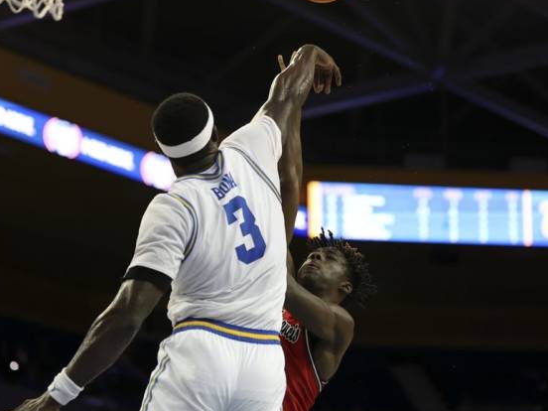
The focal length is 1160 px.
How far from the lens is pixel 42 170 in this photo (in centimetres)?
1469

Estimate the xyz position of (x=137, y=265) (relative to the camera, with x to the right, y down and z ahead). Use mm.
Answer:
(-449, 198, 3795)

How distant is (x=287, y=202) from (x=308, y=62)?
25.9 inches

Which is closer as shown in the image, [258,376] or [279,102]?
[258,376]

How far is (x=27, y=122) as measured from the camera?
45.0 ft

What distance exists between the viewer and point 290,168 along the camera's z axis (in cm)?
485

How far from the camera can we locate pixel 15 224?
1661cm

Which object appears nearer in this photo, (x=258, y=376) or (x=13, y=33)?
(x=258, y=376)

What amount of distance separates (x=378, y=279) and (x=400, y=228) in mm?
2552

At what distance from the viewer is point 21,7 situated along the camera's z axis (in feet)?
31.8

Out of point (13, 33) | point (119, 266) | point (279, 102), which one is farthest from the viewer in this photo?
point (119, 266)

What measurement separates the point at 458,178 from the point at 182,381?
44.1 ft

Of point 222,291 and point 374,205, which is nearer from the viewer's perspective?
point 222,291

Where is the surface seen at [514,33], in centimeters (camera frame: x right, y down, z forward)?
(375, -269, 1815)

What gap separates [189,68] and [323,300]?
14312mm

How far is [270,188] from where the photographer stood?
433cm

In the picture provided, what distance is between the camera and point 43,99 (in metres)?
14.0

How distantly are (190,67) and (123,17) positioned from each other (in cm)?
173

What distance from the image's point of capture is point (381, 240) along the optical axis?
16041 mm

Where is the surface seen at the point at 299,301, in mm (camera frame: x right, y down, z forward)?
(108, 410, 4956)

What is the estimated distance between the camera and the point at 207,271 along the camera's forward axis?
13.0 ft

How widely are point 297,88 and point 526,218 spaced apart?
1216 centimetres

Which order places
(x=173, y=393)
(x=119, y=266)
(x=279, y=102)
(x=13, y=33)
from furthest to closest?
1. (x=119, y=266)
2. (x=13, y=33)
3. (x=279, y=102)
4. (x=173, y=393)
